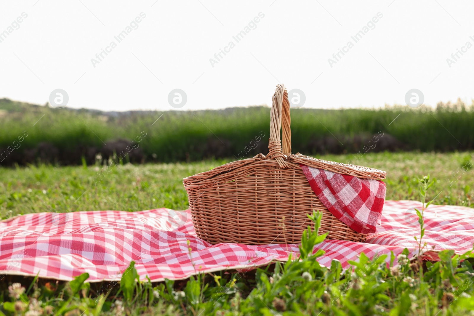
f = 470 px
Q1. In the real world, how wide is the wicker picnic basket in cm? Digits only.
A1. 39.4

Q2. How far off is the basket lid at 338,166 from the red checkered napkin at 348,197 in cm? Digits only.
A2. 6.4

